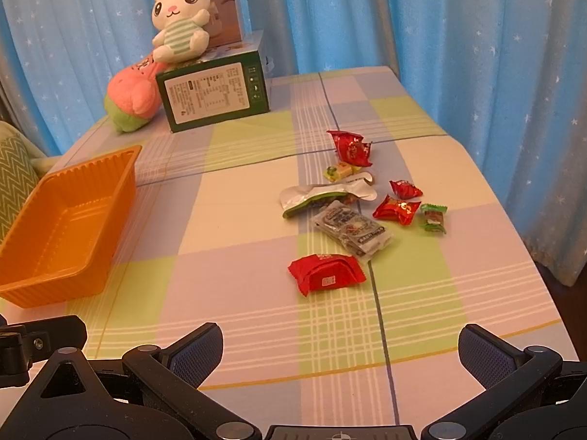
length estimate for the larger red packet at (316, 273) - 63 millimetres
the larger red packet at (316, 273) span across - 33 millimetres
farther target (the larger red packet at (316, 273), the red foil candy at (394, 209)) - the red foil candy
